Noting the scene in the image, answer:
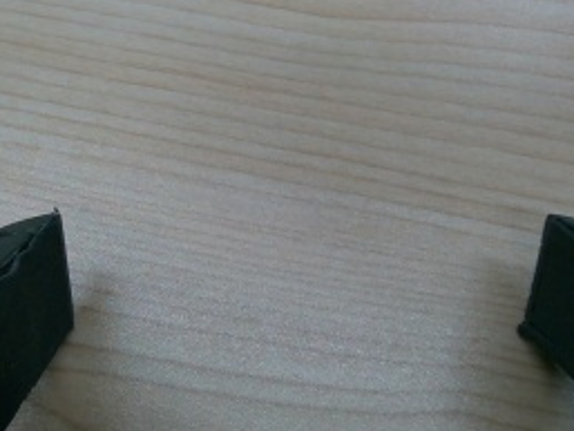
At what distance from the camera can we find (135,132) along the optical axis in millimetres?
115

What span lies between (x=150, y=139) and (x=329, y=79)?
48 millimetres

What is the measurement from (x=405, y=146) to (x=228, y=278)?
0.172ft

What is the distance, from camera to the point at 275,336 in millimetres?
96

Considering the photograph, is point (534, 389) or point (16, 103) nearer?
point (534, 389)

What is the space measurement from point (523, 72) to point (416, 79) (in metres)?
0.03

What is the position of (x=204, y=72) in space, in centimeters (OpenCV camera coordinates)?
(-2.1, -3.7, 12.4)

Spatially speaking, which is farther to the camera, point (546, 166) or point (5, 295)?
point (546, 166)

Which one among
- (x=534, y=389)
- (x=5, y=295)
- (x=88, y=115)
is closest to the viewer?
(x=5, y=295)

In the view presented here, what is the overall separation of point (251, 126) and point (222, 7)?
0.137ft

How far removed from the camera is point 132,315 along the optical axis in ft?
0.32

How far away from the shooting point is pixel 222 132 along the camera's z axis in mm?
116

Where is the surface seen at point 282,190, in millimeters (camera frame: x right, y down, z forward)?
(-1, -6, 110)

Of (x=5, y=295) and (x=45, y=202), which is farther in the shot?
(x=45, y=202)

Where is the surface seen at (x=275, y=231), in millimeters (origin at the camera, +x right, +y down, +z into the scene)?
(-3, 3, 106)

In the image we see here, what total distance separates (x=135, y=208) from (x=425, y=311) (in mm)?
65

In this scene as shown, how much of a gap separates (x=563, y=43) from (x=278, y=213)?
0.310 ft

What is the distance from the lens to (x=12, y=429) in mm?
86

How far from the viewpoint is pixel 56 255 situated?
0.08m

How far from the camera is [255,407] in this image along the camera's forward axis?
0.296 ft

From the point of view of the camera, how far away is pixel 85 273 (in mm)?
99

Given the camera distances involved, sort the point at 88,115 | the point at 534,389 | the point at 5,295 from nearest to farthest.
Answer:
1. the point at 5,295
2. the point at 534,389
3. the point at 88,115

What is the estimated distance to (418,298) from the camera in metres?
0.10
